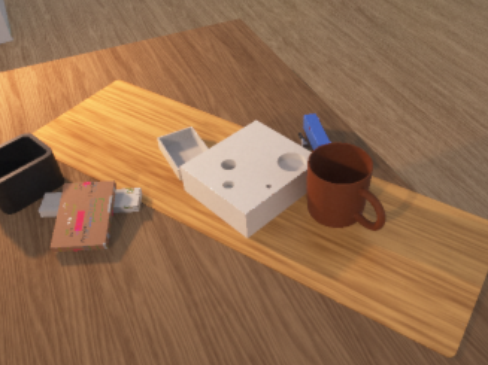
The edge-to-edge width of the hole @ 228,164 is 2.1 cm.
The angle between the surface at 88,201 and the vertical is 80 deg.
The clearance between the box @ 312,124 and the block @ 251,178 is 3.4 cm.
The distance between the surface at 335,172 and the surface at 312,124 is 11.0 cm.
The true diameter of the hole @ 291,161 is 3.7 cm.
